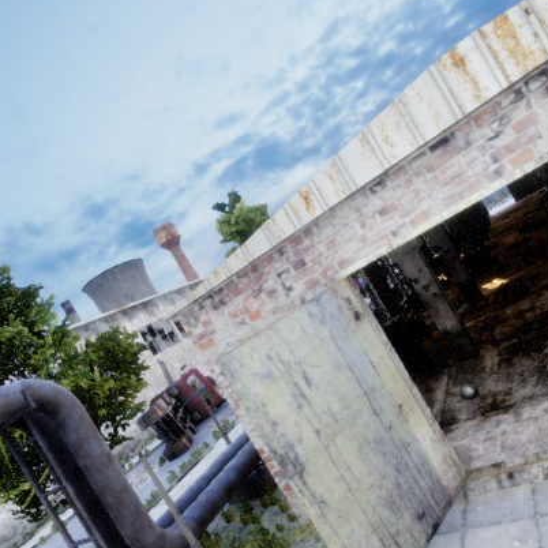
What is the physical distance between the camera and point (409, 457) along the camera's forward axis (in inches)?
249

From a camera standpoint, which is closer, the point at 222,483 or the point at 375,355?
the point at 375,355

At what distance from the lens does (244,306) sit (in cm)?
804

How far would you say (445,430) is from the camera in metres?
8.84

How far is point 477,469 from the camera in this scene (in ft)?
22.9

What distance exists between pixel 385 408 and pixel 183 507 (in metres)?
6.20

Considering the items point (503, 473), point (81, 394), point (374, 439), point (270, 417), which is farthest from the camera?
point (81, 394)

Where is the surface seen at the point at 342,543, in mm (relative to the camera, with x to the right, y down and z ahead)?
(856, 3364, 5160)

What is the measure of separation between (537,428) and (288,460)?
4.72 m

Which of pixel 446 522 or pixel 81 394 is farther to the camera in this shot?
pixel 81 394

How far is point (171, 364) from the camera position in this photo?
36.2 meters

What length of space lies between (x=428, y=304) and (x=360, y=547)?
7.83m

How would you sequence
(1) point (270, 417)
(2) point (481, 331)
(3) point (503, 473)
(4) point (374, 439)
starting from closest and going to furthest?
(1) point (270, 417), (4) point (374, 439), (3) point (503, 473), (2) point (481, 331)

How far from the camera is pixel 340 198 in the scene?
6.63 m

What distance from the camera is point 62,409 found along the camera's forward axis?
7910 mm

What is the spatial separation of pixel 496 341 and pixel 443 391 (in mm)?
2572

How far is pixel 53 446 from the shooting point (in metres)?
8.41

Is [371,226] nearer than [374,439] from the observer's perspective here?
No

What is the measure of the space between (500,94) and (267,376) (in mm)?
4630

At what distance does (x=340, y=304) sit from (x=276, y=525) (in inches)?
206

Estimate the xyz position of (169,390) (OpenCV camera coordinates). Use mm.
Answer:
(-6488, 7330, 26544)

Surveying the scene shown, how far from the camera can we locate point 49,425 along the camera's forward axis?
852cm

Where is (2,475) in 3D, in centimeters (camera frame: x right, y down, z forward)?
(-618, 459, 952)
